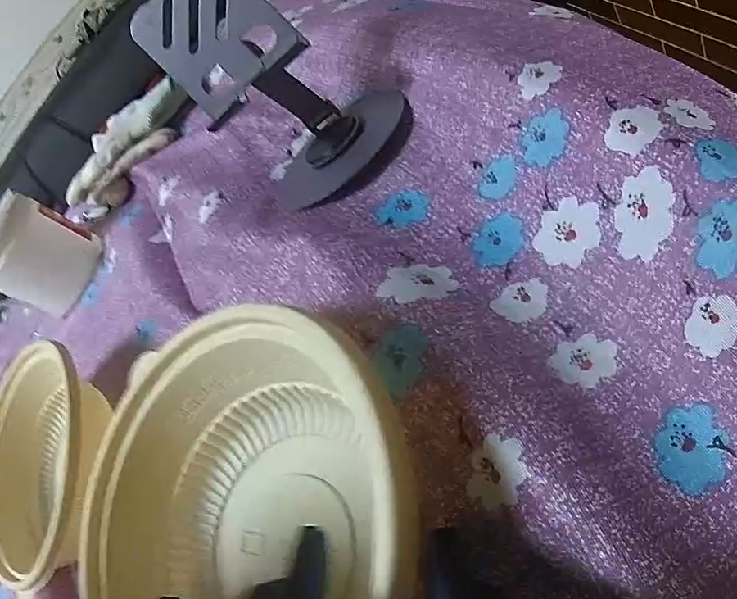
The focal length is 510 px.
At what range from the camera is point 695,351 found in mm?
113

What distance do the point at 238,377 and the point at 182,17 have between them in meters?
0.17

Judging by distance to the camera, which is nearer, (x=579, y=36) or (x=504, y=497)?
(x=504, y=497)

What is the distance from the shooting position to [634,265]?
0.433ft

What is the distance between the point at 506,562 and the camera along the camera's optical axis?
10.6 centimetres

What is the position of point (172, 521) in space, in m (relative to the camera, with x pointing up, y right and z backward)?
(-0.085, -0.079, -0.176)

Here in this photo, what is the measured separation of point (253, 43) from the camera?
209 millimetres

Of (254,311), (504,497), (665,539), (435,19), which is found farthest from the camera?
(435,19)

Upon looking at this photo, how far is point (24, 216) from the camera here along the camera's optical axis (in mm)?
347

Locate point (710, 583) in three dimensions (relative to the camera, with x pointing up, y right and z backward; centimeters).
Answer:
(-6.0, 7.9, -8.2)

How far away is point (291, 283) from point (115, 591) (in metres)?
0.14

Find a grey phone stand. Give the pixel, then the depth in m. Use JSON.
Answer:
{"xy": [275, 93], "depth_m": 0.232}

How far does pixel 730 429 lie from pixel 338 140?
0.20 metres

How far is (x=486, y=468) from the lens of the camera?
4.58 inches

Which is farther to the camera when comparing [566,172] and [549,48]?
[549,48]

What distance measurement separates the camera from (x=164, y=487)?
178mm

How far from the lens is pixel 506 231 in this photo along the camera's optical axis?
173mm

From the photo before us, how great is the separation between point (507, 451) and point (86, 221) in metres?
0.48
